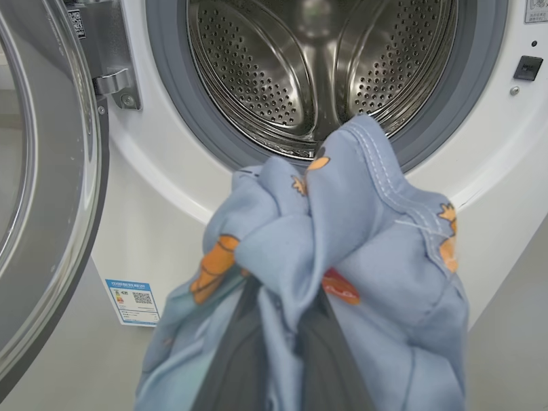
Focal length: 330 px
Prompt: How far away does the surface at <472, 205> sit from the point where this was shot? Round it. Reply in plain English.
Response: The camera is separated from the surface at <472, 205> by 38 centimeters.

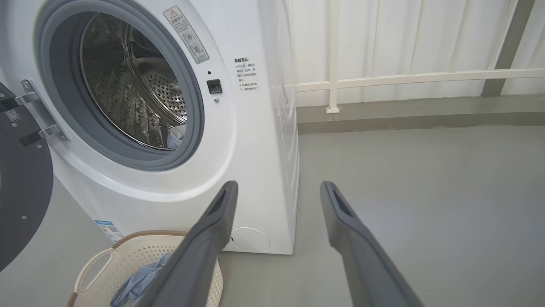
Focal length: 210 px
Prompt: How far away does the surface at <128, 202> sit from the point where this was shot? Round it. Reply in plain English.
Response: The camera is separated from the surface at <128, 202> by 51 centimeters.

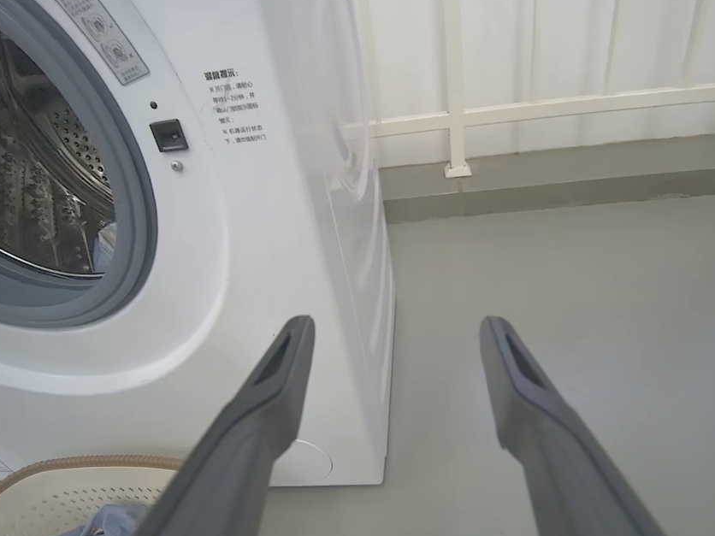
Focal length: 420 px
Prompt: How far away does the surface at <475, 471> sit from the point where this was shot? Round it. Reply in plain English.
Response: The camera is separated from the surface at <475, 471> by 53 centimeters.

